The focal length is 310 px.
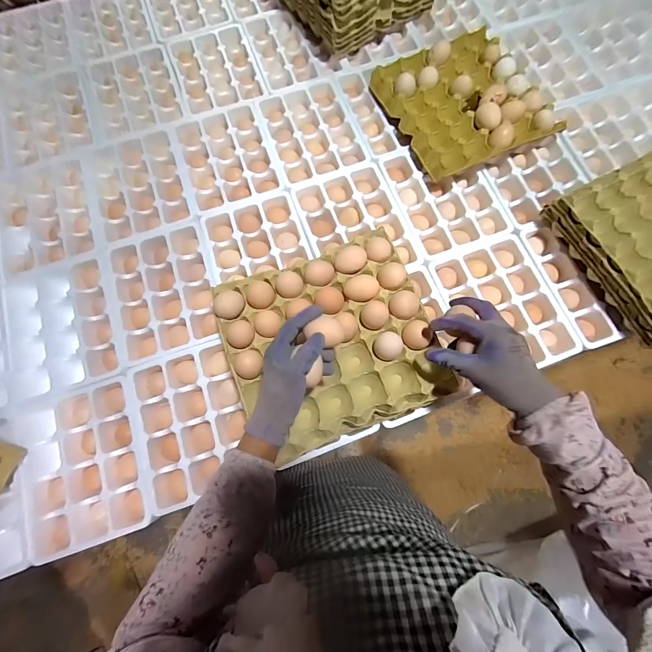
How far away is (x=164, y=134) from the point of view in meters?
0.640

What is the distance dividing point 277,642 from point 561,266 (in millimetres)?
679

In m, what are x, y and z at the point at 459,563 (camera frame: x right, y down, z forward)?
(0.109, 0.195, 0.253)

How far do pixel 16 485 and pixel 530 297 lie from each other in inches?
35.84

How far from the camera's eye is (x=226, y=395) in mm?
539

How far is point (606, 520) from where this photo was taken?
289 millimetres

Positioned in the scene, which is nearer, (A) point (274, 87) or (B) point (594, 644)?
(B) point (594, 644)

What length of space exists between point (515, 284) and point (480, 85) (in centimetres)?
41.4

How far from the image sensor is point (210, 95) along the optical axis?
26.26 inches

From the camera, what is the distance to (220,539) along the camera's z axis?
292mm

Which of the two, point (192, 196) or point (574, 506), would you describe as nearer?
point (574, 506)

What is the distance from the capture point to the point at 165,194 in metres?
0.626

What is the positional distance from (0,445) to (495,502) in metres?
1.498

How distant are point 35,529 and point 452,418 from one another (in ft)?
4.236

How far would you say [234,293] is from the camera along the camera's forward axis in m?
0.468

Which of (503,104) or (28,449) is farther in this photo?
(503,104)

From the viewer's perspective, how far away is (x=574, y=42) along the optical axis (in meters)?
0.687

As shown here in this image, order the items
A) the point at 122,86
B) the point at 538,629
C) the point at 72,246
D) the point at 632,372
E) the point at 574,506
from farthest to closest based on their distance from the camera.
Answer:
1. the point at 632,372
2. the point at 122,86
3. the point at 72,246
4. the point at 574,506
5. the point at 538,629

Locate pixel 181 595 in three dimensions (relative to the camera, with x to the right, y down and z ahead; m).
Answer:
(-0.123, 0.230, 0.264)

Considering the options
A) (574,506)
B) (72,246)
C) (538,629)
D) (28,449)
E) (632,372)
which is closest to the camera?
(538,629)

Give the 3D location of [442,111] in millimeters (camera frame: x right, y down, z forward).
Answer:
(229, -423, 609)

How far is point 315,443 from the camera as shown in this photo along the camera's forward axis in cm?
45.1

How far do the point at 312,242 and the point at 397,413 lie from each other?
33.6cm
